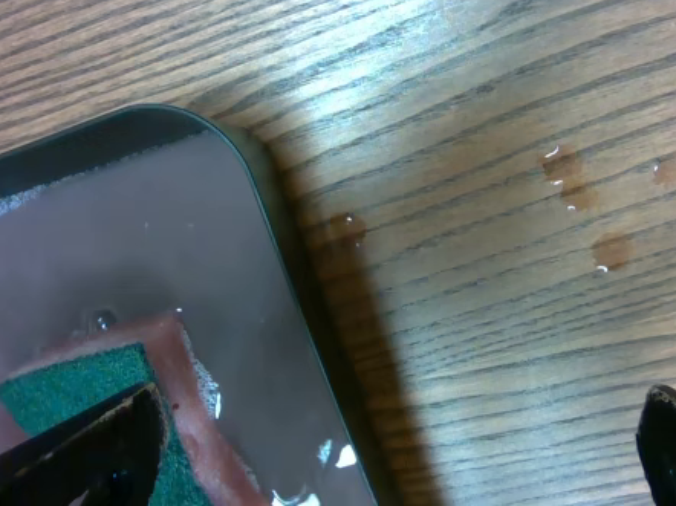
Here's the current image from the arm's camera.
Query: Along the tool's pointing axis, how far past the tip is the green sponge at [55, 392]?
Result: 54 millimetres
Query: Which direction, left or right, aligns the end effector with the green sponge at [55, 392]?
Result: left
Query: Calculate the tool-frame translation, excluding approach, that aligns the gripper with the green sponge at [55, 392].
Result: 115 millimetres to the left; 47 millimetres down
